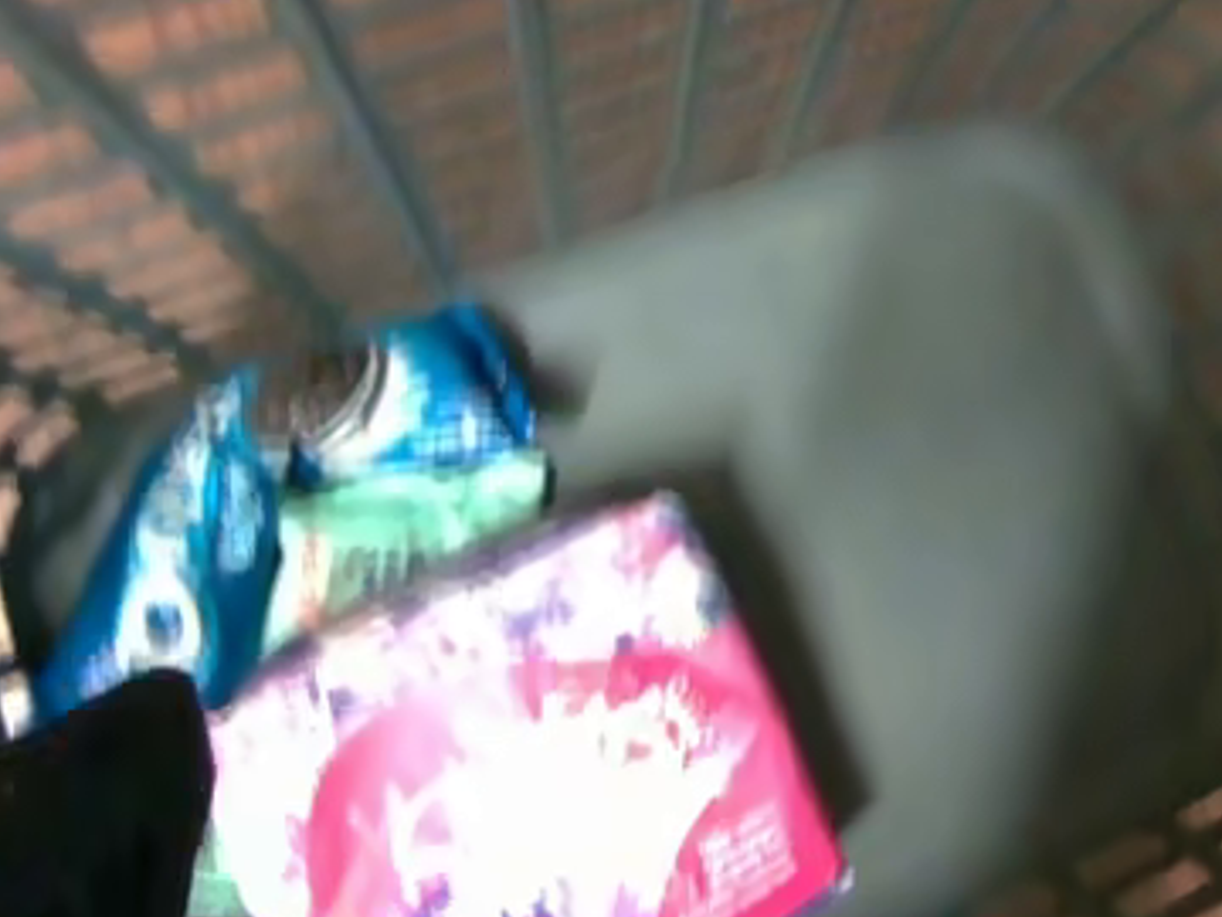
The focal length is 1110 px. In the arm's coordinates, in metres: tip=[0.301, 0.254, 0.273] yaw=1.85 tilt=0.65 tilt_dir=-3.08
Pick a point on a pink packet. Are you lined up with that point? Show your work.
Pink packet: pixel (538, 772)
Going straight down, the gripper lands at: (605, 608)
Gap right in the picture ≈ -0.016 m
Gap up in the picture ≈ -0.038 m
Picture right, in the arm's axes = (cos(yaw), sin(yaw)) = (cos(1.85), sin(1.85)) = (-0.276, 0.961)
Picture up, in the arm's axes = (-sin(yaw), cos(yaw)) = (-0.961, -0.276)
Move = gap right × picture right + gap up × picture up = -0.016 × (-0.276, 0.961) + (-0.038) × (-0.961, -0.276) = (0.041, -0.005) m
Target = tip + move = (0.301, 0.254) + (0.041, -0.005) = (0.342, 0.249) m
Distance to move = √(0.041² + (-0.005)²) = 0.041 m
Lined up (within 0.02 m)? 0.041 ≥ 0.02, so no
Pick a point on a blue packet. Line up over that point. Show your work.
Blue packet: pixel (215, 541)
Going straight down, the gripper lands at: (605, 608)
Gap right in the picture ≈ -0.103 m
Gap up in the picture ≈ 0.015 m
Picture right, in the arm's axes = (cos(yaw), sin(yaw)) = (cos(1.85), sin(1.85)) = (-0.276, 0.961)
Picture up, in the arm's axes = (-sin(yaw), cos(yaw)) = (-0.961, -0.276)
Move = gap right × picture right + gap up × picture up = -0.103 × (-0.276, 0.961) + 0.015 × (-0.961, -0.276) = (0.014, -0.103) m
Target = tip + move = (0.301, 0.254) + (0.014, -0.103) = (0.315, 0.151) m
Distance to move = √(0.014² + (-0.103)²) = 0.104 m
Lined up already (within 0.02 m)? 0.104 ≥ 0.02, so no
